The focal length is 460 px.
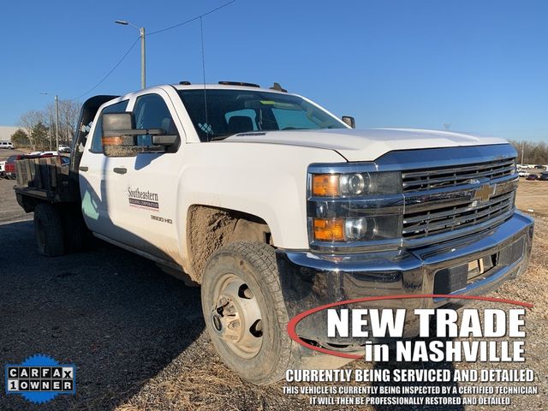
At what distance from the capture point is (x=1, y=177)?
27641mm

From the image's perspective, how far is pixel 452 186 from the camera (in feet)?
8.57

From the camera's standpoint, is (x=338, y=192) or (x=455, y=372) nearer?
(x=338, y=192)

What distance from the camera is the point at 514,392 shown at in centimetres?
275

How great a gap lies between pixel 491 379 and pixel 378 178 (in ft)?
5.16

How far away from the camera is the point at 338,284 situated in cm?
222

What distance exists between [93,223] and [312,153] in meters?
3.56

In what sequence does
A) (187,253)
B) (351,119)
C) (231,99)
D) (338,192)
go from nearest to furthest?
(338,192), (187,253), (231,99), (351,119)

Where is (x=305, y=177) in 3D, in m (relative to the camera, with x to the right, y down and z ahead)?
(0.16, -0.15, 2.41)

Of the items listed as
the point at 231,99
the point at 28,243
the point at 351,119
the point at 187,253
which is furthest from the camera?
the point at 28,243

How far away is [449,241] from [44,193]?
5.27 meters

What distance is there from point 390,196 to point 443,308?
764 millimetres

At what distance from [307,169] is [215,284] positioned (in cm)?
108

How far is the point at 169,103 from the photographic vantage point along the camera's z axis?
3816mm

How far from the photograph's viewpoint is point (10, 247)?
712 centimetres

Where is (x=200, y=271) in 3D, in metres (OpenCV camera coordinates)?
(-0.55, 0.50, 3.49)

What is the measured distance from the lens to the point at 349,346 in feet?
7.95

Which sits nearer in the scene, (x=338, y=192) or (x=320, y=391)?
(x=338, y=192)

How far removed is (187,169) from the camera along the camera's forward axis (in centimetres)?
333

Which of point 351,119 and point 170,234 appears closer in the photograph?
point 170,234

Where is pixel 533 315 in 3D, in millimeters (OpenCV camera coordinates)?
(2203, 933, 3910)

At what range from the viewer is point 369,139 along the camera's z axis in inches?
101

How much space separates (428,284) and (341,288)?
480mm
